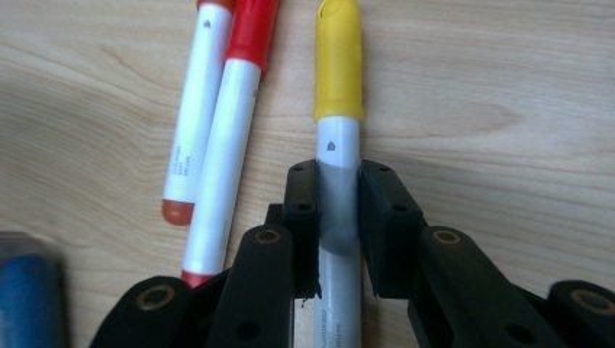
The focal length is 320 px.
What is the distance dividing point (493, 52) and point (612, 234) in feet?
0.22

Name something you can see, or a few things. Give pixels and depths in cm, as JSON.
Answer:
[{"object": "yellow-capped white marker", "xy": [337, 138], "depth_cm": 9.3}, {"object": "red marker", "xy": [226, 138], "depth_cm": 11.9}, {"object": "orange marker", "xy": [193, 118], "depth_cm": 12.4}]

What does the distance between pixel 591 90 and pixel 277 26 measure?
11.5 centimetres

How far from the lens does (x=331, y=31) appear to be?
96mm

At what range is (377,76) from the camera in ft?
0.40

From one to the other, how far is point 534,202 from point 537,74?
43 mm

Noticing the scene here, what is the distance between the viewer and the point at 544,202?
0.10 metres

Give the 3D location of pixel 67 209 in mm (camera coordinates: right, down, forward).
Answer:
(-118, 18, 154)

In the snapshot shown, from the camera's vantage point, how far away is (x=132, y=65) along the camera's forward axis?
0.15 meters

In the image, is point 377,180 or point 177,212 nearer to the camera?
point 377,180

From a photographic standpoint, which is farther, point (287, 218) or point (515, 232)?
point (515, 232)

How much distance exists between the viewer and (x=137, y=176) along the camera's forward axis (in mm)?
145

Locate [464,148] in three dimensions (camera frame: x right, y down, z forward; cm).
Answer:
(5.5, -0.9, 10.9)

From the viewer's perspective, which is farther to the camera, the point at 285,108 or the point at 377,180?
the point at 285,108

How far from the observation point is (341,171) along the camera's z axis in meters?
0.09

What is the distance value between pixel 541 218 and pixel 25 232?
22.6 cm

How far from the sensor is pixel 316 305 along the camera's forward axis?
90 mm

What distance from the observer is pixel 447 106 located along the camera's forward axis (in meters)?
0.11
